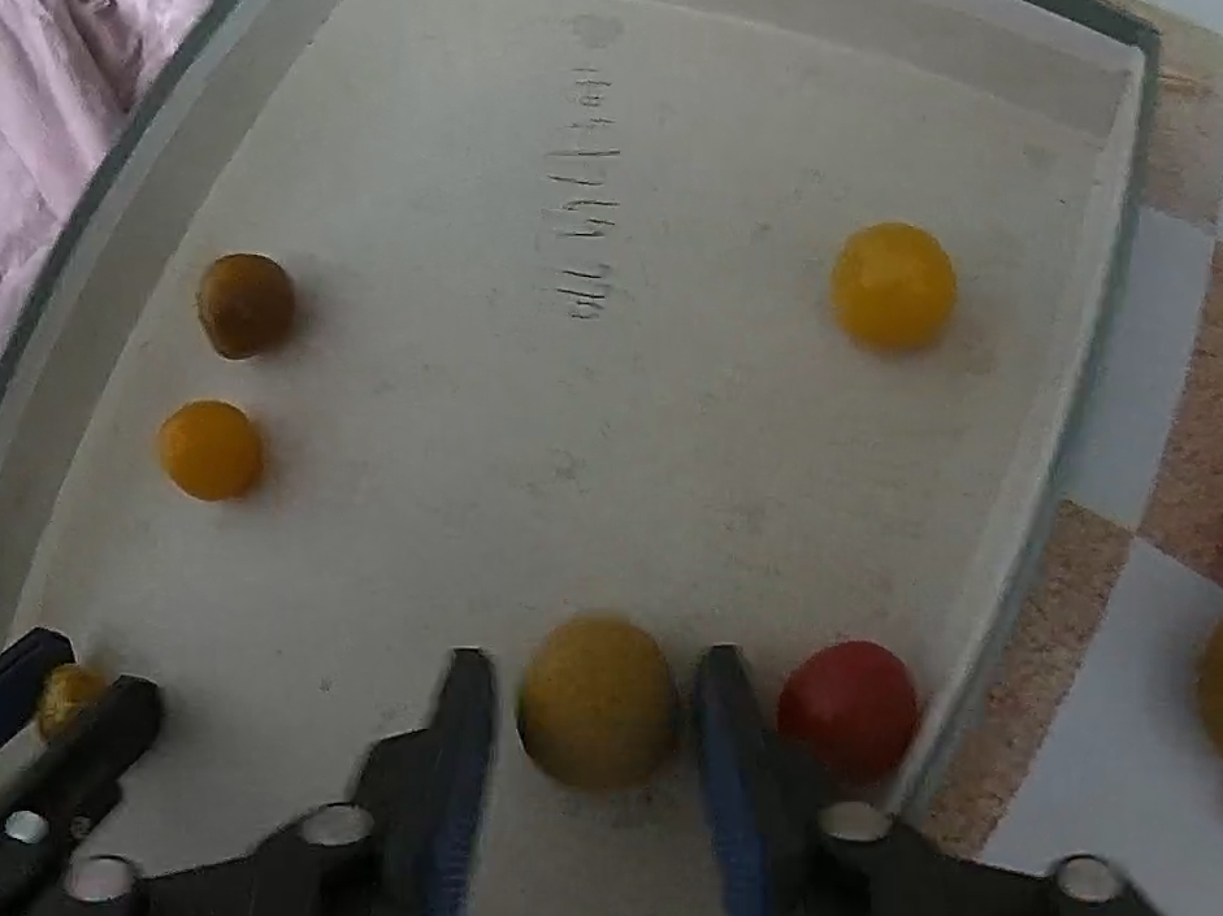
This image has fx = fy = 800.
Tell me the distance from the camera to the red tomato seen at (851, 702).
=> approx. 0.109 metres
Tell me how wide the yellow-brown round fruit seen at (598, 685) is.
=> approx. 0.023 metres
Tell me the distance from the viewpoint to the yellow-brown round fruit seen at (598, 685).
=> approx. 0.111 metres
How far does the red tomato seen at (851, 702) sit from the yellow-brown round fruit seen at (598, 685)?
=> approx. 0.037 metres
